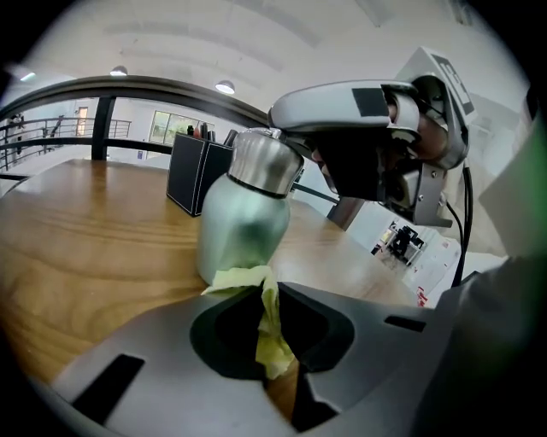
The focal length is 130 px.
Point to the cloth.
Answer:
(276, 341)

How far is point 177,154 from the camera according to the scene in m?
0.169

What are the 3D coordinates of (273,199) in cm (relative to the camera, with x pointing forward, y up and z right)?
(8.6, 1.3, 0.1)

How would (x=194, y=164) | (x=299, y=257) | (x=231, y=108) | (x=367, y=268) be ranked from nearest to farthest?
1. (x=194, y=164)
2. (x=299, y=257)
3. (x=367, y=268)
4. (x=231, y=108)

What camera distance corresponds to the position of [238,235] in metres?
0.086

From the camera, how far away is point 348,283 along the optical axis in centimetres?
19.5

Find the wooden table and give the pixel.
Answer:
(77, 248)

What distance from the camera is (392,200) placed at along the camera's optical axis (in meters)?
0.096

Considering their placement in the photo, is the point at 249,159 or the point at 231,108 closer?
the point at 249,159

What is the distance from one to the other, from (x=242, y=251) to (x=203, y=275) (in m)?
0.051

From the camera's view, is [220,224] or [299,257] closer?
[220,224]

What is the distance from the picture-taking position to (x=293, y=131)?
0.080 meters

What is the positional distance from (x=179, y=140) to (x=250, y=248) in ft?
0.693

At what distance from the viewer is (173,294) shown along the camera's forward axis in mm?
85

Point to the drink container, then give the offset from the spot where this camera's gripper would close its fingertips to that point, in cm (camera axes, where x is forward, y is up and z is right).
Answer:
(243,226), offset (-2.9, 4.8, -2.7)

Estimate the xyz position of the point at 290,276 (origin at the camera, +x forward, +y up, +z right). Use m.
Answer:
(0.165, -0.080, 0.024)

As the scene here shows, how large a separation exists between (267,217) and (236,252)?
0.035m

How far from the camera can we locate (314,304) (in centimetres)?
6.8

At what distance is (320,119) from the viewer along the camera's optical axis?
0.066m
